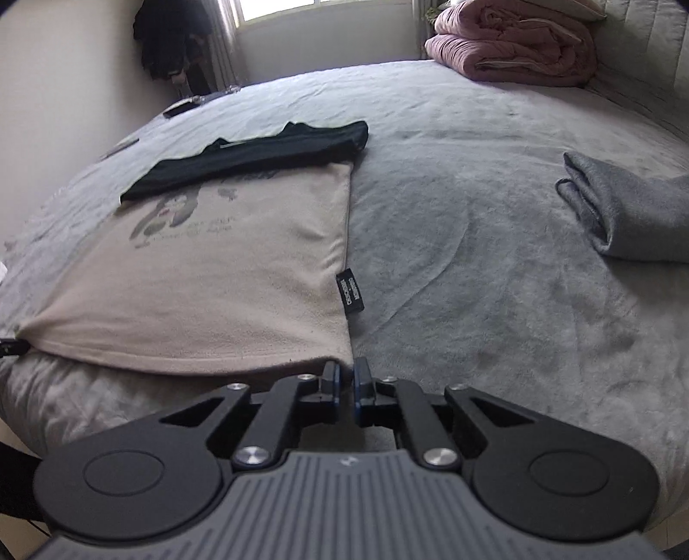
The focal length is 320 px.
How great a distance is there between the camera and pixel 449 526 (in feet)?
0.121

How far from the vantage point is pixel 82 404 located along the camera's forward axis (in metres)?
0.169

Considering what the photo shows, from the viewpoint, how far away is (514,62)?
2.329 feet

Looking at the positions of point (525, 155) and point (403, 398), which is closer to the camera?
point (403, 398)

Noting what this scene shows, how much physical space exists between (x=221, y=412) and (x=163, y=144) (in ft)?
3.132

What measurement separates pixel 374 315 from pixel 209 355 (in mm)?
110

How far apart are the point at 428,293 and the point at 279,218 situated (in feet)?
0.546

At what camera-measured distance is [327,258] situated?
245mm

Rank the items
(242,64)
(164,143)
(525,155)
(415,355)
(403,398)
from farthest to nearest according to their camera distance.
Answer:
(242,64), (164,143), (525,155), (415,355), (403,398)

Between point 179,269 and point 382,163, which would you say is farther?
point 382,163

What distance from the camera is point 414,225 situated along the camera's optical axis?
0.264m

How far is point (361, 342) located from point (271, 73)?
2.768m

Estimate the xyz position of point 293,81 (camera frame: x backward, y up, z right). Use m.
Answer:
(-1.194, 0.906, -0.233)

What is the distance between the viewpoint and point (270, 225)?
29.5 cm

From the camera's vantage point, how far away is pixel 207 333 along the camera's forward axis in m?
0.204

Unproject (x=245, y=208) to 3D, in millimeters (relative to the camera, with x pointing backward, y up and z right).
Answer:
(-328, 84, -109)

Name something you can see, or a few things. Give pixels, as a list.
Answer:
- folded grey garment [625, 215]

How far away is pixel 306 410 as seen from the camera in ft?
0.295
